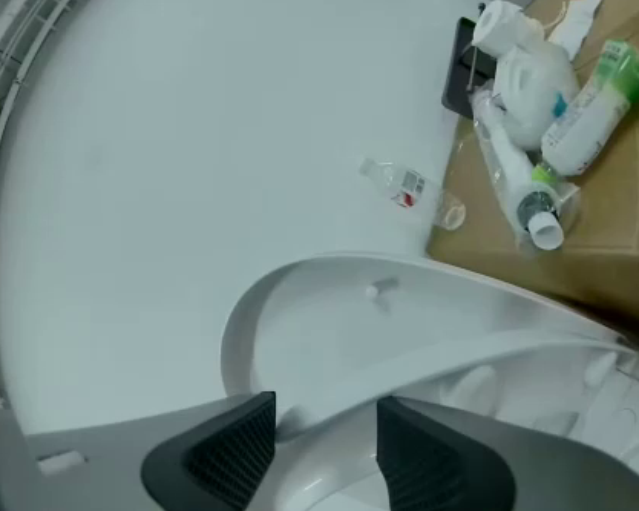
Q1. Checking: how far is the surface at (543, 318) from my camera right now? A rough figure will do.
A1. 19cm

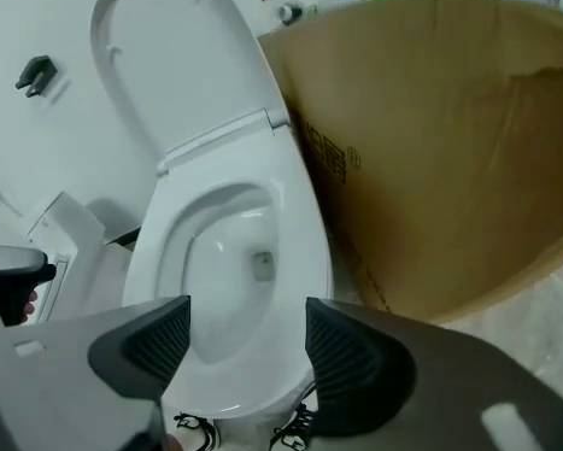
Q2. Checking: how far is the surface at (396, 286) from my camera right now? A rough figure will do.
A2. 29cm

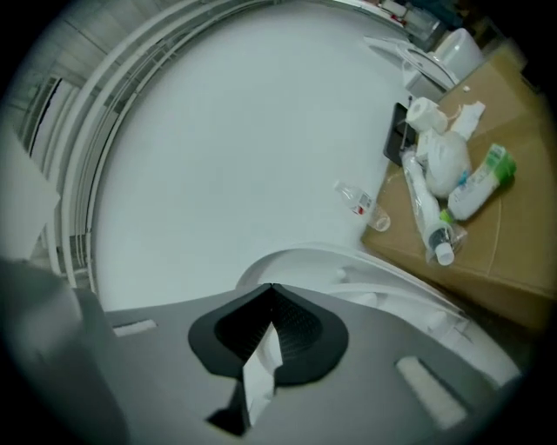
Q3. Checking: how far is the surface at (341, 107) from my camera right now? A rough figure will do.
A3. 46cm

